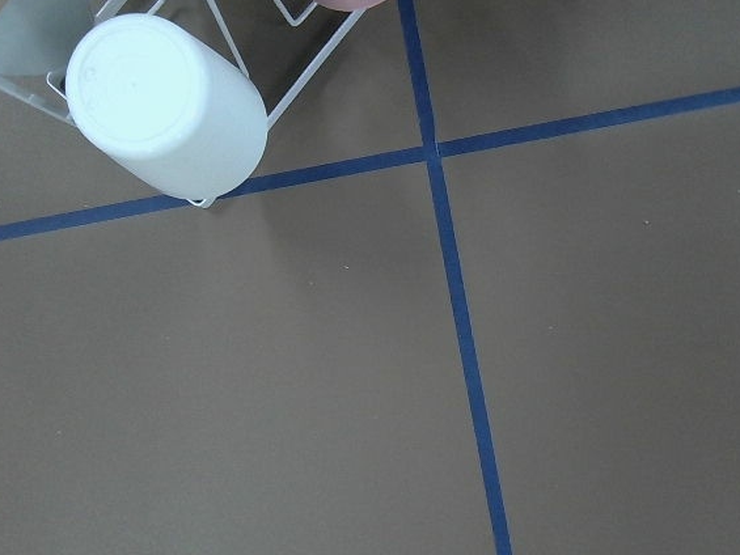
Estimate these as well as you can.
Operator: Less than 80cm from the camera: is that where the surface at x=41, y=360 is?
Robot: yes
